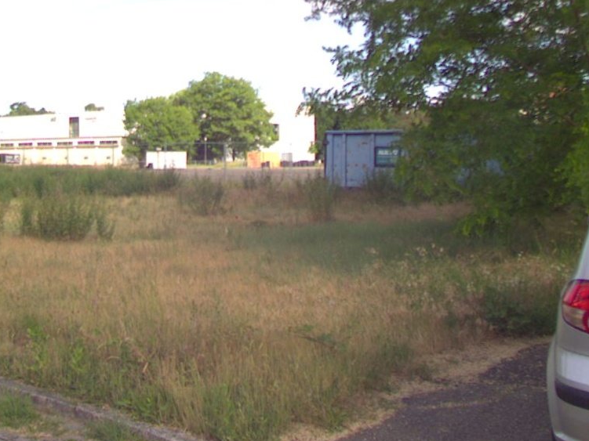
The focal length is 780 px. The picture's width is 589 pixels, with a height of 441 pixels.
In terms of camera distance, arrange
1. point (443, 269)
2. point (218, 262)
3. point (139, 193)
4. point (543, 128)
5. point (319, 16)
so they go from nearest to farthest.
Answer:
point (543, 128)
point (443, 269)
point (218, 262)
point (319, 16)
point (139, 193)

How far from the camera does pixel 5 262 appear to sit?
33.5 feet

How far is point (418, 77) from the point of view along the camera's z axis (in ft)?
28.0

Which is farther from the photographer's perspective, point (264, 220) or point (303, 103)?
point (264, 220)

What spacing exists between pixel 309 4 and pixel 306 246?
3169 millimetres

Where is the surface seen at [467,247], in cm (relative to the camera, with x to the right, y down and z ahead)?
(181, 26, 901)

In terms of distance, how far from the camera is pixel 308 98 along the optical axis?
9085 millimetres

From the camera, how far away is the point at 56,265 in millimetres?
9573

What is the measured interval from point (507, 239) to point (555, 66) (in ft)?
8.32

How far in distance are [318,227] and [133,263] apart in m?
3.50

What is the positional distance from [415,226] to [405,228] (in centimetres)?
14

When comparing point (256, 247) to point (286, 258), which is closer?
point (286, 258)

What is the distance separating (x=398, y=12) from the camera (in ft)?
32.3

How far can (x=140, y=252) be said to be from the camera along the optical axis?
35.0ft

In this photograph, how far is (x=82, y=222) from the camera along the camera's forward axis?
1227 cm

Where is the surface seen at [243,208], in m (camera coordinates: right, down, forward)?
(-1.19, -0.26, 18.04)

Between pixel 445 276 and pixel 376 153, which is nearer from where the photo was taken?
pixel 445 276

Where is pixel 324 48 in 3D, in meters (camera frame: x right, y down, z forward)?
(0.33, -1.93, 9.14)

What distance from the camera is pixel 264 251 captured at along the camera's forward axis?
1037 cm

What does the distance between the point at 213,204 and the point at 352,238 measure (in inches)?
256

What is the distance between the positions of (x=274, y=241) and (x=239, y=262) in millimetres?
1715

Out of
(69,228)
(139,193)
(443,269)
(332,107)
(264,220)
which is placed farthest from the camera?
(139,193)

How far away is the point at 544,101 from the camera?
797cm
